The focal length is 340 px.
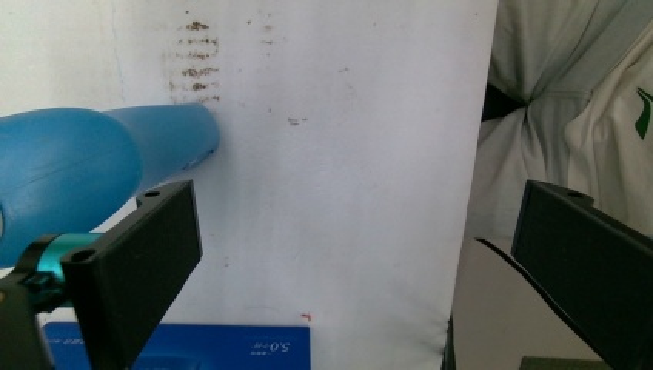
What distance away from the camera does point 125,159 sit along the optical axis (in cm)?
13.6

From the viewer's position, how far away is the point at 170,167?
18.7 centimetres

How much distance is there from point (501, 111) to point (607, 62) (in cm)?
13.9

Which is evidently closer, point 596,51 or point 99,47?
point 99,47

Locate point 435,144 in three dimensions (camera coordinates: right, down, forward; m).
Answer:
(0.095, -0.036, 0.293)

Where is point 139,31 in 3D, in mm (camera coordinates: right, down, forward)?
(-144, -118, 255)

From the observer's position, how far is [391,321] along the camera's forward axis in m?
0.34

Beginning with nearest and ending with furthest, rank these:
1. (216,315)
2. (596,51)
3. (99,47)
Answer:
(99,47), (216,315), (596,51)

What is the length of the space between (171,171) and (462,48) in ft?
0.79

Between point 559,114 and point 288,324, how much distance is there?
413mm

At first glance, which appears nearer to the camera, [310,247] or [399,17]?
[399,17]

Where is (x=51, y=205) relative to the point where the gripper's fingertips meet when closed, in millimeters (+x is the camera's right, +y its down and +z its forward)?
(-105, 0, 2)

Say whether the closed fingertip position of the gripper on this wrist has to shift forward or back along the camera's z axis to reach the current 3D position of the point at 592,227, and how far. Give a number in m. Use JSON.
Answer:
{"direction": "back", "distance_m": 0.041}

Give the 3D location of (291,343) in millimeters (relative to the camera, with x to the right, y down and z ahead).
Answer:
(-32, 144, 304)

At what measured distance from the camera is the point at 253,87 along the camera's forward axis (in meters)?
0.27

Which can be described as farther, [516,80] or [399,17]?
[516,80]

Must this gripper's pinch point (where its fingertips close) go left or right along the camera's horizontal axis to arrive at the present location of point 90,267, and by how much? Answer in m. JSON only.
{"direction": "left", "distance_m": 0.051}

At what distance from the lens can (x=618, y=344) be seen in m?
0.07

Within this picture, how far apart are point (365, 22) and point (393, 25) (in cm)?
2.3

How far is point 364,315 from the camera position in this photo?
33.1cm

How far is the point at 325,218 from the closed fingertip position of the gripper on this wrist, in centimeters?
19.1

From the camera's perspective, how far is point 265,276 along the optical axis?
1.029 feet

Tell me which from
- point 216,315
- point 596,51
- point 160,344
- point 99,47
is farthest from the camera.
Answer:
point 596,51

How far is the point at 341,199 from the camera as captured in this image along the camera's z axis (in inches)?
11.80

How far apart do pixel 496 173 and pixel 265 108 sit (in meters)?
0.32

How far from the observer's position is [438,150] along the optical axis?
0.966ft

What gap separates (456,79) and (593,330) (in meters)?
0.25
